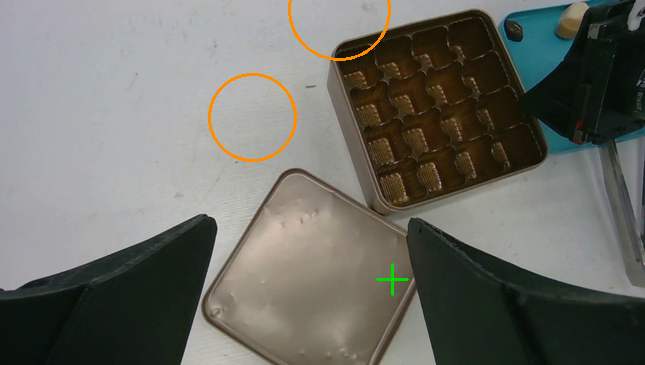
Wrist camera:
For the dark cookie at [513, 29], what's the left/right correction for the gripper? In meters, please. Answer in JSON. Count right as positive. {"right_m": 0.240}
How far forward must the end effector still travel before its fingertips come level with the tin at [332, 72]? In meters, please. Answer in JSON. {"answer_m": 0.237}
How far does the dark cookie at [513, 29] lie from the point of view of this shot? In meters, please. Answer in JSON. {"answer_m": 0.403}
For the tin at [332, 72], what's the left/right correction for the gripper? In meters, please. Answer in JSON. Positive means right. {"right_m": 0.015}
